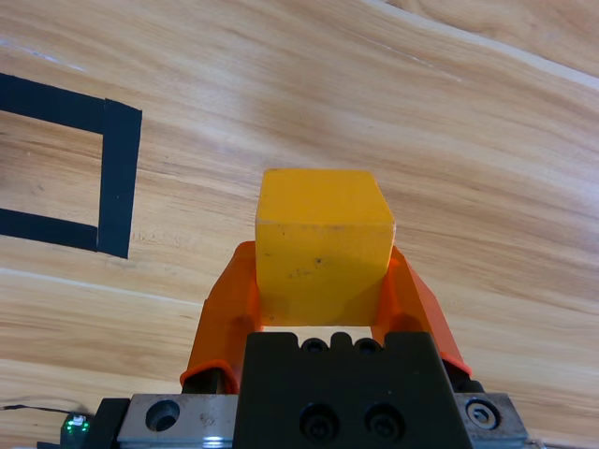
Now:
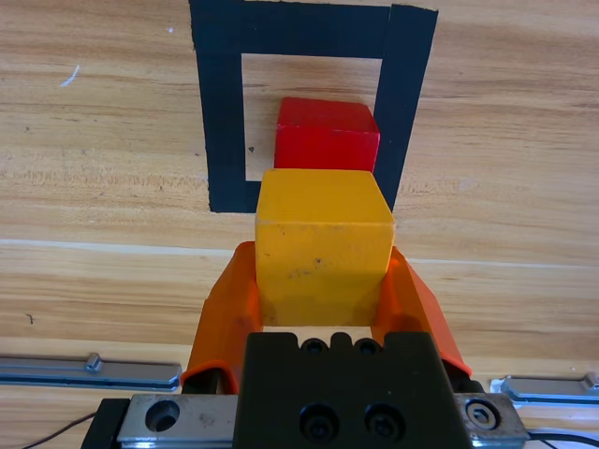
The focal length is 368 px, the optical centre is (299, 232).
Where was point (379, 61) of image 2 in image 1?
[100, 136]
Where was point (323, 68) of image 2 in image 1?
[55, 132]
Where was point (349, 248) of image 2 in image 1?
moved
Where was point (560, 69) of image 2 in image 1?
[240, 169]
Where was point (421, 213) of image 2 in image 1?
[153, 258]
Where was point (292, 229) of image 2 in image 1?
moved
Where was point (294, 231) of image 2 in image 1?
moved
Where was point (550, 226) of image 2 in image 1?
hidden
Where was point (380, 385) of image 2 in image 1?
on the gripper
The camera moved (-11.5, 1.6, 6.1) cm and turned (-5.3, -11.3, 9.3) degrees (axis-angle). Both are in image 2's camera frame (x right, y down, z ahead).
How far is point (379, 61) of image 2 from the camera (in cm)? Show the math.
Match in image 1: (100, 136)
Lens distortion: small
With the camera's turn undone = (100, 136) rotated by (5.3, 11.3, -9.3) degrees = (168, 135)
Disparity in x = 168 - 379 = -211 px
Pixels from centre = 168 - 299 = -131 px
Depth = (focal length * move right - pixels from centre * move ahead) / disparity = (368 * (-11.5) - (-131) * 6.1) / (-211) = (-4232 - (-799.1)) / (-211) = -3432.9 / (-211) = 16.3 cm
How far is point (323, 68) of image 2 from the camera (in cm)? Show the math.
Match in image 1: (55, 132)
Lens distortion: small
With the camera's turn undone = (55, 132) rotated by (5.3, 11.3, -9.3) degrees = (130, 139)
Disparity in x = 130 - 323 = -193 px
Pixels from centre = 130 - 299 = -169 px
Depth = (focal length * move right - pixels from centre * move ahead) / disparity = (368 * (-11.5) - (-169) * 6.1) / (-193) = (-4232 - (-1030.9)) / (-193) = -3201.1 / (-193) = 16.6 cm
